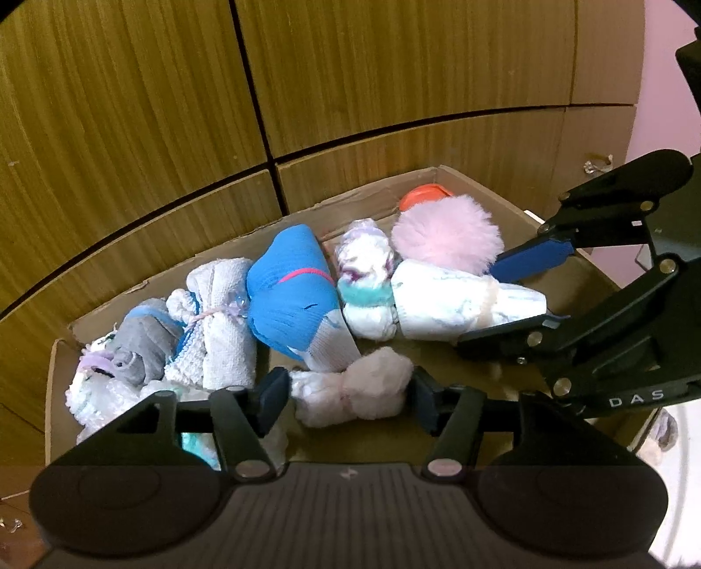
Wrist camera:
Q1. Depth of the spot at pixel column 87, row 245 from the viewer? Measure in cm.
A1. 15.6 centimetres

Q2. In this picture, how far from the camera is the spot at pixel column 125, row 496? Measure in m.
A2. 0.042 metres

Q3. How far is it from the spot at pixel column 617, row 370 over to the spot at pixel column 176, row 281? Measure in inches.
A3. 9.3 inches

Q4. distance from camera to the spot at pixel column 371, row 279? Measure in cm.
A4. 16.0 centimetres

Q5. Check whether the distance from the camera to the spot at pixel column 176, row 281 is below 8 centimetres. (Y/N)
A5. N

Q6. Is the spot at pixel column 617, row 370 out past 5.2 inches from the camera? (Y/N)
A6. N

